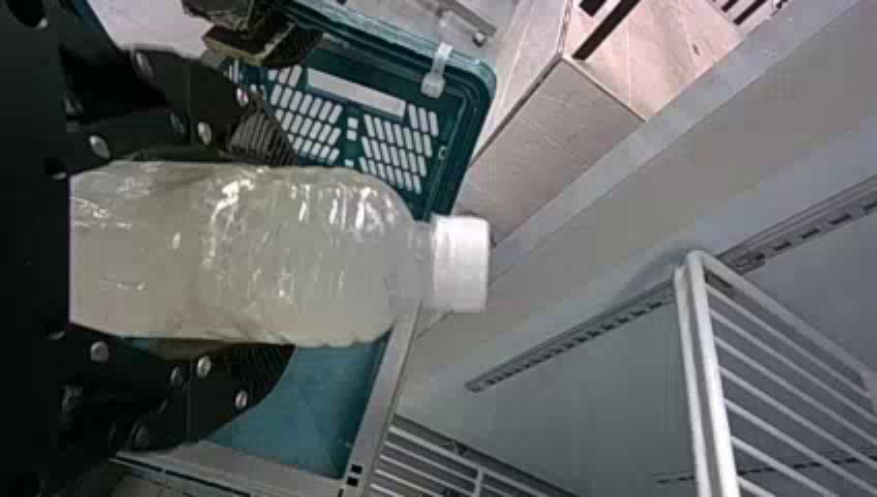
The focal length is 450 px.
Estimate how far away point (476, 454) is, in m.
0.619
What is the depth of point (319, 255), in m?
0.143
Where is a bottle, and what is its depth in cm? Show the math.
Location: (226, 253)
Edges: (275, 341), (282, 168)
Apparent size = √((282 − 275)² + (341 − 168)²) = 173 px
True size ≈ 5.8 cm
Distance = focal length × true size / apparent size = 450 × 5.8 / 173 = 15.1 cm
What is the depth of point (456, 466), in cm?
60.1
